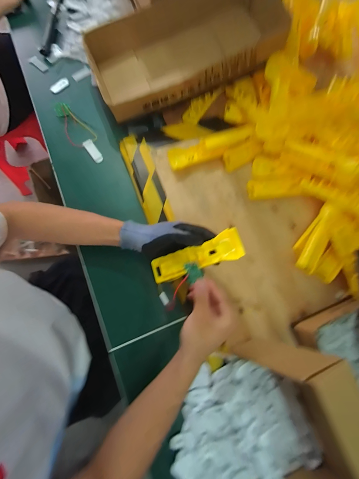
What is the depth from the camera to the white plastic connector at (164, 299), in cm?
39.0
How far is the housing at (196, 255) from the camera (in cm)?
37.7
